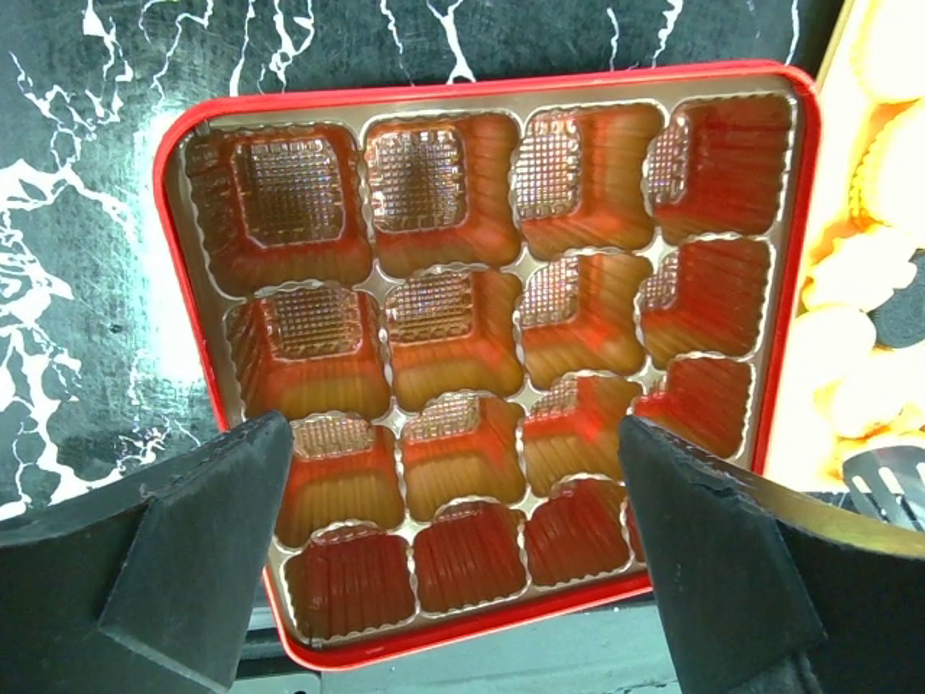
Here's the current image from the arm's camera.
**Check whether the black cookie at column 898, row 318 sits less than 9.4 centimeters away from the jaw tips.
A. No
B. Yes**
A

